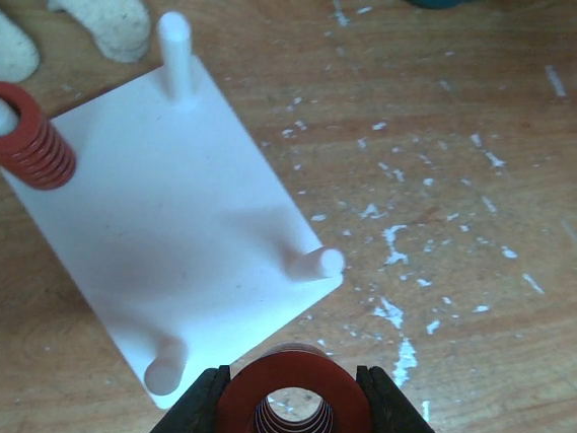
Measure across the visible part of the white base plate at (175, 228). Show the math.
True size: about 15.9 cm
Edge pixels: (90, 101), (253, 346)
Apparent size = sqrt((253 - 90)^2 + (346 - 101)^2) = 294 px
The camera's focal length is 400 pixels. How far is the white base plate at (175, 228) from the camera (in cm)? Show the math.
Distance = focal length * true size / apparent size = 400 * 15.9 / 294 = 21.6 cm
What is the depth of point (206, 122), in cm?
22.3
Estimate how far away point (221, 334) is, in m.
0.210
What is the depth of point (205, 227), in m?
0.215
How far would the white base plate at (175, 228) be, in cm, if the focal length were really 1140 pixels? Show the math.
Distance = focal length * true size / apparent size = 1140 * 15.9 / 294 = 61.7 cm
